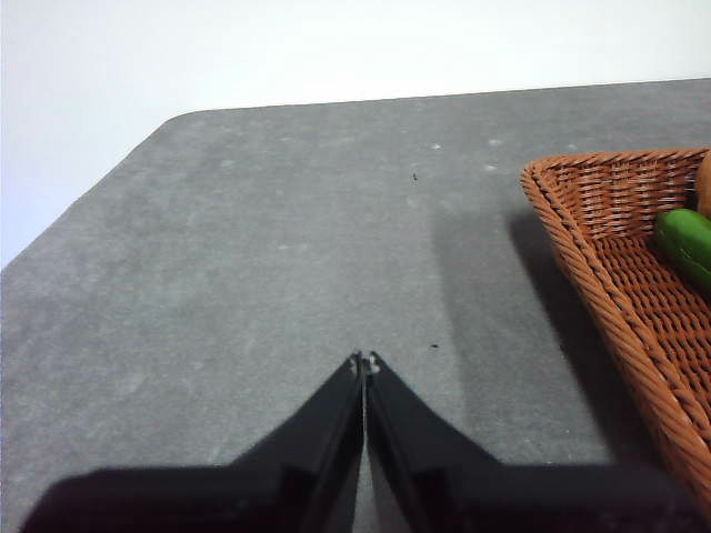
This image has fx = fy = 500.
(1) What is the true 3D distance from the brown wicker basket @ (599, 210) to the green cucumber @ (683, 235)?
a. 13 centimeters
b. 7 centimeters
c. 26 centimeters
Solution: b
